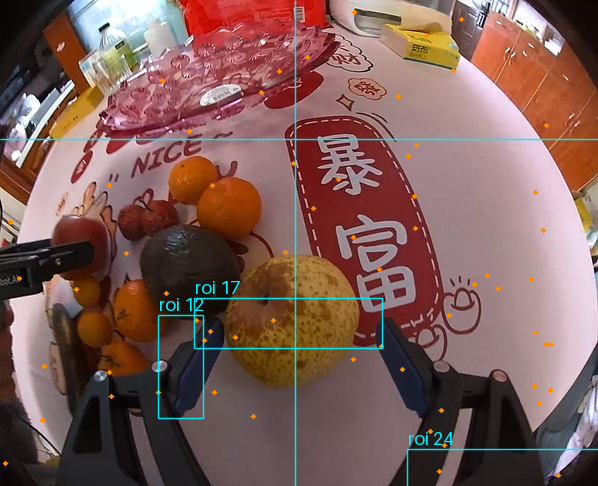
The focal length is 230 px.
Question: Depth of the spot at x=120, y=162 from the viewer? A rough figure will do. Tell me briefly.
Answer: 20 cm or so.

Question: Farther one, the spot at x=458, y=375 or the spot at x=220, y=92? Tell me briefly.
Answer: Probably the spot at x=220, y=92.

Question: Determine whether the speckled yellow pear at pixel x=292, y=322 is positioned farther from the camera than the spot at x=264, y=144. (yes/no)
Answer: No

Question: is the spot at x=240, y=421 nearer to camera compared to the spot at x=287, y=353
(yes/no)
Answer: No

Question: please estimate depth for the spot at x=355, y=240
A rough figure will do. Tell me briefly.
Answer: That's 16 cm.

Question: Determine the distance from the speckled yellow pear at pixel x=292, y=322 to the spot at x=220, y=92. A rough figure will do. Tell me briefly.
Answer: It's about 28 cm.

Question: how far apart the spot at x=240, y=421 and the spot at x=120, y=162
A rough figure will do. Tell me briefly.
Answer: approx 31 cm

